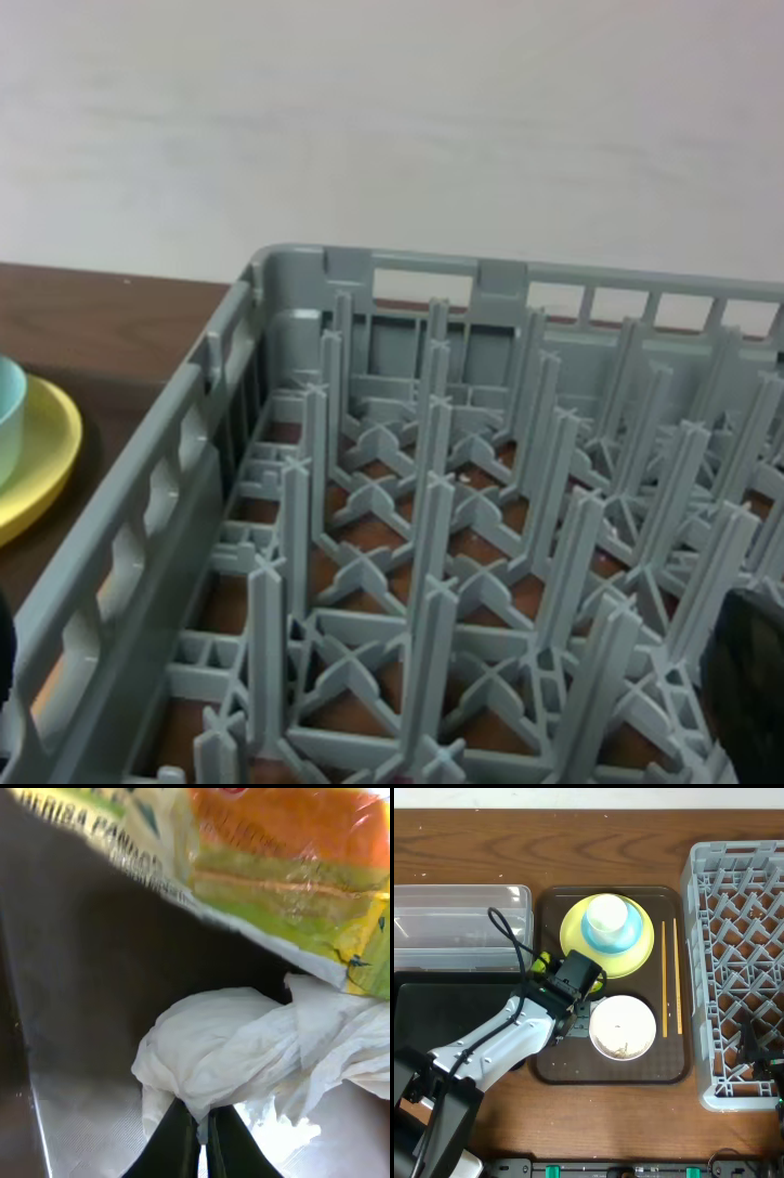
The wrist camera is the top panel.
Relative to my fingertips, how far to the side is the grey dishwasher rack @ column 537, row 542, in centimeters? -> 8.4 cm to the right
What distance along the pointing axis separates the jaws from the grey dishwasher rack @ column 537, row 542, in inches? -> Approximately 7.7 in
